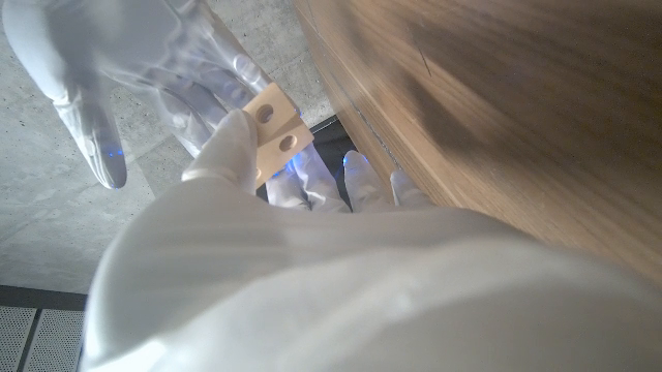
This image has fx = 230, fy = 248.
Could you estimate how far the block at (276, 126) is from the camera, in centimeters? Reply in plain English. Its depth is about 13.1 centimeters.
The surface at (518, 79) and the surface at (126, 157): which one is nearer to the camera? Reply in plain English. The surface at (518, 79), I think.
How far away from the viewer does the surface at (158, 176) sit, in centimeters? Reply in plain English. The depth is 83.1 centimeters.
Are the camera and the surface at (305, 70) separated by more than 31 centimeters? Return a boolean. true
